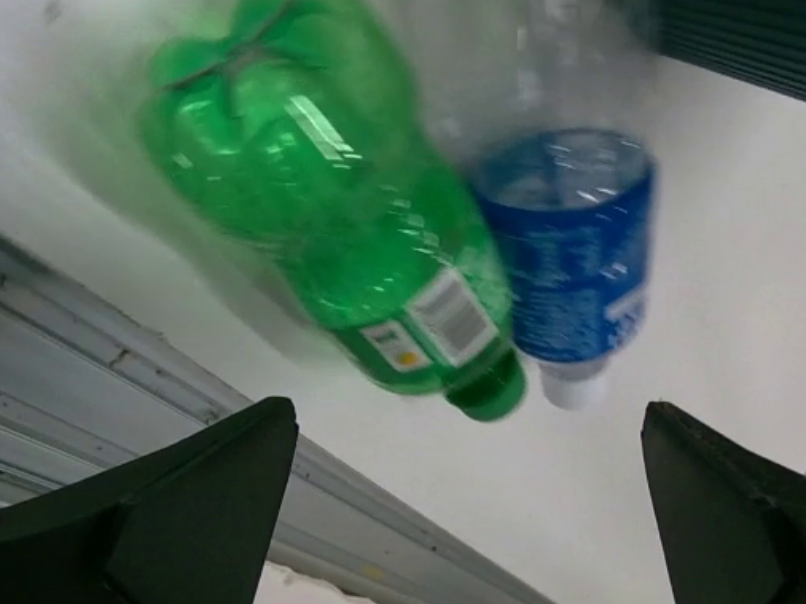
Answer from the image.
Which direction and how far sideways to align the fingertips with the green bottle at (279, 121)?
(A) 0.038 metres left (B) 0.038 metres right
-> (A)
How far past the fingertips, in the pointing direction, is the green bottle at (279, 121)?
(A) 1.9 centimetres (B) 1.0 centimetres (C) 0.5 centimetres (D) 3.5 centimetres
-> (D)
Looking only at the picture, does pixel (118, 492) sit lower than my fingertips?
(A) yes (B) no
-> (A)
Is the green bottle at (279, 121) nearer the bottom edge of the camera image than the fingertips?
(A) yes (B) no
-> (B)
